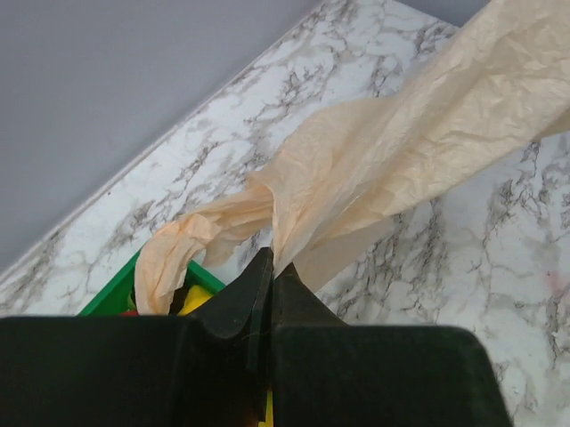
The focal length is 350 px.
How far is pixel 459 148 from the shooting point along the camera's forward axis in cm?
13.3

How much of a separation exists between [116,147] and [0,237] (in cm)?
19.5

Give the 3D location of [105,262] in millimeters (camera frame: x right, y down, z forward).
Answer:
(-259, 64, 493)

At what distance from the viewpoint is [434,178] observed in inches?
5.19

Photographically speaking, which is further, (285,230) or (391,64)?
(391,64)

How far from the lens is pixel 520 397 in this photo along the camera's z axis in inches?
16.22

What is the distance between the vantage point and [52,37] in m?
0.379

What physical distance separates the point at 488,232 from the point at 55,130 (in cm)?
61.1

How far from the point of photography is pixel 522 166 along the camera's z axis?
1.835 feet

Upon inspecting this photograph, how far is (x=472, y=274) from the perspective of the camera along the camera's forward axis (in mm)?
480

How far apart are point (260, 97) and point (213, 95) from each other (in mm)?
87

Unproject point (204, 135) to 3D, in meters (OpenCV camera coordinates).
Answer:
(-0.142, -0.140, 0.595)

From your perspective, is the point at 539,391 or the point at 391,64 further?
the point at 391,64

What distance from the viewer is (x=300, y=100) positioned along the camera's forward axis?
0.628 metres

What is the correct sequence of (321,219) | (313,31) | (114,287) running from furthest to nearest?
(313,31), (114,287), (321,219)

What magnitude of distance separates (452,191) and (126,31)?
51.4 cm

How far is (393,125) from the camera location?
128 millimetres

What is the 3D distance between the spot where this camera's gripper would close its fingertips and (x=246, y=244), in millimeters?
359

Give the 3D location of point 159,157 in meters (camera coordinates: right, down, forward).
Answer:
(-0.211, -0.099, 0.574)

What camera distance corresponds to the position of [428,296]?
467 mm

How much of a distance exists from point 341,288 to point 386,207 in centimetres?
35.5

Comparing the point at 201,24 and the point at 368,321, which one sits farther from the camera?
the point at 201,24

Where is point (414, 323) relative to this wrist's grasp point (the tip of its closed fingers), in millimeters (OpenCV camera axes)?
(172, 119, 302)

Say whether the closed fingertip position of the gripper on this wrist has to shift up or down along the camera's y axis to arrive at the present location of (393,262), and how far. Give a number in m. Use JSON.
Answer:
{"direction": "down", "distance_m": 0.045}

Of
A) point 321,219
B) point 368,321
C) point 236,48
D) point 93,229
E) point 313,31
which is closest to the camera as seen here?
point 321,219

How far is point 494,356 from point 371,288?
0.557ft

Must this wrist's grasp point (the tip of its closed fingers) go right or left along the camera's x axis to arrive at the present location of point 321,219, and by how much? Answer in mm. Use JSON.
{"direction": "right", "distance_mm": 18}
